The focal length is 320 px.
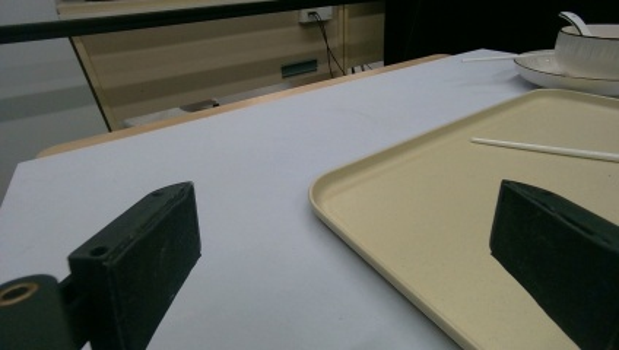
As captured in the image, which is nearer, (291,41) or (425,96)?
(425,96)

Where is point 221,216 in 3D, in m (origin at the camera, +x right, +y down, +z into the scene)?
(-0.065, 0.031, 0.235)

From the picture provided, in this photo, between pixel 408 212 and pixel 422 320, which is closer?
pixel 422 320

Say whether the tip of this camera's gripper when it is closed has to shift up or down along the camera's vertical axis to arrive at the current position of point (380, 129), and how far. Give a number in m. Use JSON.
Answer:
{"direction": "up", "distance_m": 0.057}

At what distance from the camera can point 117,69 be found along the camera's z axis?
1.162 meters

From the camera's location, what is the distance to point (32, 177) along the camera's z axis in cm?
30.4

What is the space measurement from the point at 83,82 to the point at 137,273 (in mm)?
1297

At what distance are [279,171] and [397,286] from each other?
15.4cm

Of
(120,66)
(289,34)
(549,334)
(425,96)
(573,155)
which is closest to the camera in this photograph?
(549,334)

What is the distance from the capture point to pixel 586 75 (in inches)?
15.19

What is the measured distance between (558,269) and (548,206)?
0.015 meters

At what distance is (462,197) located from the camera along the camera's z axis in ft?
0.770

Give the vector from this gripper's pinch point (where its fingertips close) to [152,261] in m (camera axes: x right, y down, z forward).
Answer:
(-0.045, 0.012, -0.044)

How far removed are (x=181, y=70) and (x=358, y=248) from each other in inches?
51.53

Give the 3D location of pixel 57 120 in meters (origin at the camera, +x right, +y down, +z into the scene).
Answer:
(-0.865, -0.187, 1.082)

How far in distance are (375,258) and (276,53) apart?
142.4 cm

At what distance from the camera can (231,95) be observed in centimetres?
144.1

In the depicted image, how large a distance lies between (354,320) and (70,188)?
271 millimetres

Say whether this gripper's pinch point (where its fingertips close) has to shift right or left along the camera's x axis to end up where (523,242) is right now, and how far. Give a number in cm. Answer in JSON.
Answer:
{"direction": "right", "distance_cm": 4.6}

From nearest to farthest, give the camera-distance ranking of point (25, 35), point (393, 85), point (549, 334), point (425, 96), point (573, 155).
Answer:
point (549, 334) < point (573, 155) < point (425, 96) < point (393, 85) < point (25, 35)

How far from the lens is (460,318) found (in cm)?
15.4

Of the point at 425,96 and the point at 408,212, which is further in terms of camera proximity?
the point at 425,96

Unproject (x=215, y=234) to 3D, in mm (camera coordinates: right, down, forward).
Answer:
(-64, 41, 218)

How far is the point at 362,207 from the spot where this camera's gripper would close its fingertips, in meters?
0.123

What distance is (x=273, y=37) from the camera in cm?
141.2

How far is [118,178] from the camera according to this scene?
0.292 metres

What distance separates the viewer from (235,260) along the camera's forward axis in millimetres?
196
